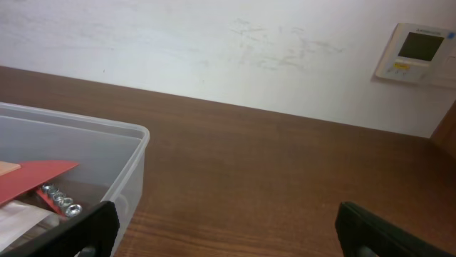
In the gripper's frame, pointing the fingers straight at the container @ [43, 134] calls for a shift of 8.9 inches left and 2.1 inches down.
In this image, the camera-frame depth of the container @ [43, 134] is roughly 11.1 inches.
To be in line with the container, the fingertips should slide 8.9 inches left.
